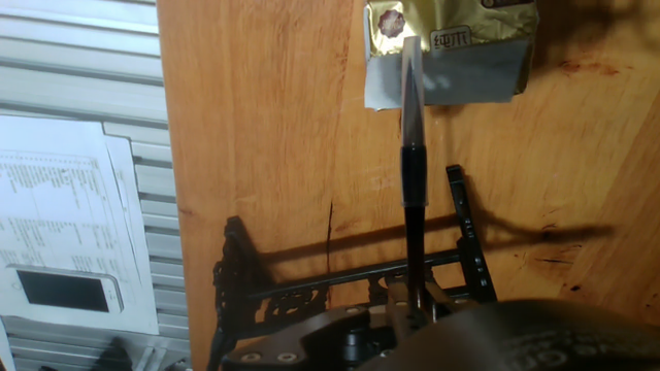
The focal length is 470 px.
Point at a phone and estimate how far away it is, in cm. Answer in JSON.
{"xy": [56, 288], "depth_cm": 59.5}
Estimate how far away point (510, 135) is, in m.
0.443
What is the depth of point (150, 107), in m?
0.455
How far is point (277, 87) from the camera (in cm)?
43.1
